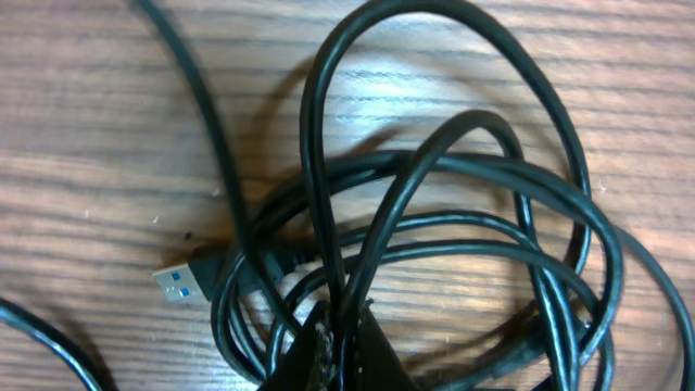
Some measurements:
### Estimate the camera's range to the plug located at (182,285).
Options: 0.24m | 0.11m | 0.05m
0.11m

### What's the distance to pixel (442,105) from the camera position?
Options: 0.11m | 0.08m
0.11m

### What's the distance from my viewpoint to pixel (484,201)?
Options: 0.58m | 0.26m | 0.12m
0.12m

### In this picture, how far from the camera is pixel (173,322)?
Options: 0.90m | 0.23m | 0.45m | 0.11m
0.11m

### How far off is pixel (443,202) from whoever took this picture?
Options: 0.21m | 0.12m | 0.04m | 0.07m
0.12m

### How far does pixel (68,264) lie from the point of view of this shot?
Options: 0.11m | 0.22m | 0.46m | 0.05m
0.11m

